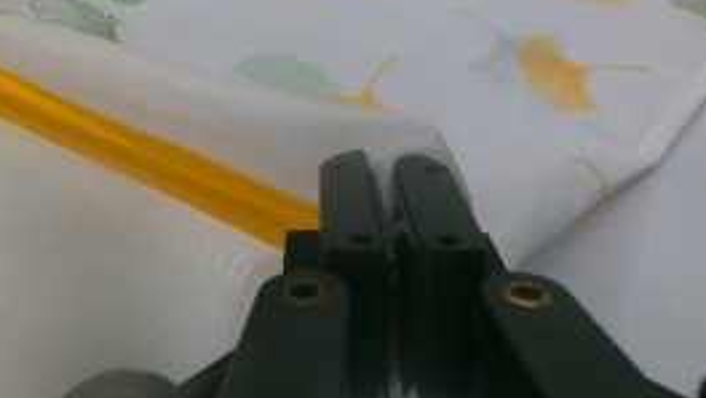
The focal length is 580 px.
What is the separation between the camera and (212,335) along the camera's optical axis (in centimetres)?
13.5

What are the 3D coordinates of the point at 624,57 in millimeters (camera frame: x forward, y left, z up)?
(279, -130, 68)

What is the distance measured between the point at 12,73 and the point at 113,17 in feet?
0.353

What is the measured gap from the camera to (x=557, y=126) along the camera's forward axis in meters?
0.246

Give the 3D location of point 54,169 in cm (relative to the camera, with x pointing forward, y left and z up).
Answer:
(16.8, 8.8, 0.9)

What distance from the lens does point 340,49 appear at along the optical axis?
0.271 metres

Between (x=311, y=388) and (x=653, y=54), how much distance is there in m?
0.284

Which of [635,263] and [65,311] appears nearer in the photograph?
[65,311]

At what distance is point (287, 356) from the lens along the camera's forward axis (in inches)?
2.39

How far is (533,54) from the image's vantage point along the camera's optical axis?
10.87 inches

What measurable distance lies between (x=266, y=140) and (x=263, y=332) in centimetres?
9.6

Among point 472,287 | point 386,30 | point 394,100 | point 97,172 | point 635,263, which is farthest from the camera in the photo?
point 386,30

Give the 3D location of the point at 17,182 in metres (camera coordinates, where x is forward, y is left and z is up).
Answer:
(0.168, 0.100, 0.005)

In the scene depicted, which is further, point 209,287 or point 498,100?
point 498,100

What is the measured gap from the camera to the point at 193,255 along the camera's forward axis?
0.149m

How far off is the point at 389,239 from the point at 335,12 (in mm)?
227

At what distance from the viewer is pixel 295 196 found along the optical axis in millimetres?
146

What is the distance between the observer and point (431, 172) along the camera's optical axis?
0.337 feet

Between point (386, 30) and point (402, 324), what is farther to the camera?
point (386, 30)

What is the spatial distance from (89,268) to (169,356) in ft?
0.128

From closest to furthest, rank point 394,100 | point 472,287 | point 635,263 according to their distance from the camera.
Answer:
point 472,287, point 635,263, point 394,100

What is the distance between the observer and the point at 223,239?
5.94 inches

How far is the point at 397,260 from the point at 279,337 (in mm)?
28
